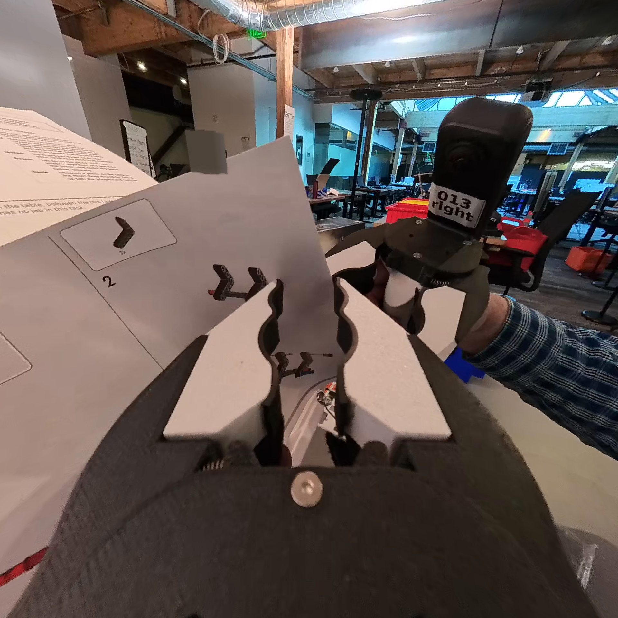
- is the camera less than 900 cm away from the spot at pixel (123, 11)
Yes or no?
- Yes
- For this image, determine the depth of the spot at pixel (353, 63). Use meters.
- Approx. 3.555 m
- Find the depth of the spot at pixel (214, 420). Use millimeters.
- Approx. 65 mm
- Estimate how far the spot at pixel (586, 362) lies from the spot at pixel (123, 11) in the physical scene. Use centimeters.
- Approx. 698.7 cm
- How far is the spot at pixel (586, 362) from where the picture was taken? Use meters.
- Approx. 0.255 m
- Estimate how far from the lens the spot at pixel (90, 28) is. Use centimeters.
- Approx. 449.7 cm
